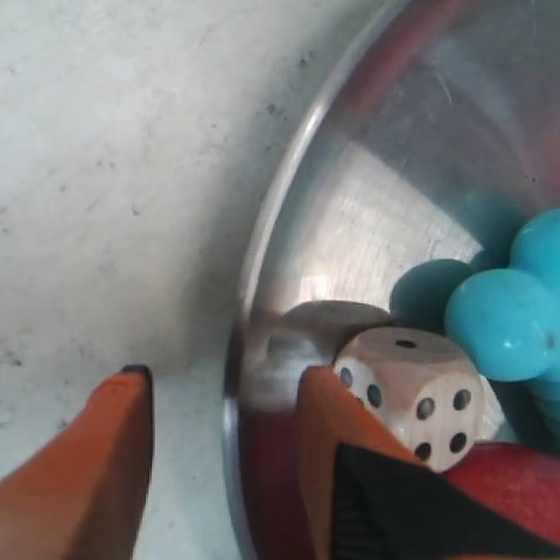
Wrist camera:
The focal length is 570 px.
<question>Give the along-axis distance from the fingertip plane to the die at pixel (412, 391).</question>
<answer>About 1.0 cm.</answer>
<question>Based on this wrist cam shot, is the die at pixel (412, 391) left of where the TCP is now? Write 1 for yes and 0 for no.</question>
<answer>0</answer>
